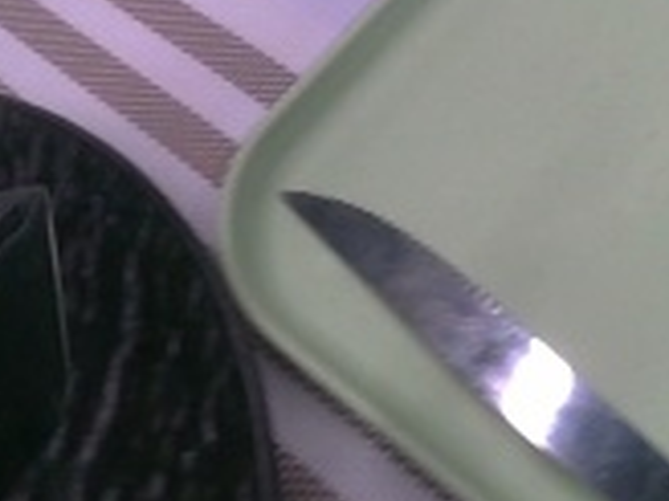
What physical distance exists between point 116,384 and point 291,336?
0.113ft

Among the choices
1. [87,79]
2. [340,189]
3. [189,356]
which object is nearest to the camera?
[189,356]

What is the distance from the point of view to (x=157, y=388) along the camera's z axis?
0.556ft

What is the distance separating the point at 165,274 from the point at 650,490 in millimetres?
98

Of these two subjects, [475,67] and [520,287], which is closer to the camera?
[520,287]

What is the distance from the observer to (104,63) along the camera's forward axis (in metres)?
0.223

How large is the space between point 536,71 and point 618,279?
0.052 metres

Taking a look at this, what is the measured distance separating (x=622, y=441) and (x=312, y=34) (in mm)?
118

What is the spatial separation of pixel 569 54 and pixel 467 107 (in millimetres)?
27

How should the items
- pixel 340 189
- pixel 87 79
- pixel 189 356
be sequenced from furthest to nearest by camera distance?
pixel 87 79 → pixel 340 189 → pixel 189 356

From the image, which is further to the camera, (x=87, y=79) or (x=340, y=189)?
(x=87, y=79)

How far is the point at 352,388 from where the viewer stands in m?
0.169

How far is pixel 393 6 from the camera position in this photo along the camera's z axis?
199mm

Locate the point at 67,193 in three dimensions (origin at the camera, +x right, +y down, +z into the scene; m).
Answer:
(-0.055, -0.012, 0.186)

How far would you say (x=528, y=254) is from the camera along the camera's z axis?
180 mm

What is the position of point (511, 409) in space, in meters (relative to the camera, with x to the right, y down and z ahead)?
(0.033, 0.030, 0.168)

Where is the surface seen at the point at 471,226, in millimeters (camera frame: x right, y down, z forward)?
(29, -5, 185)

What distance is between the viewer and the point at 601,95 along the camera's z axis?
0.628 feet

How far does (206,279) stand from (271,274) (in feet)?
0.064

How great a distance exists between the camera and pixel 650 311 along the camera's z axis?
0.562 ft

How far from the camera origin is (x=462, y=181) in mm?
189

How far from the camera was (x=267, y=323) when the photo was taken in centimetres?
17.3

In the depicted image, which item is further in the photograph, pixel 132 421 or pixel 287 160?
pixel 287 160
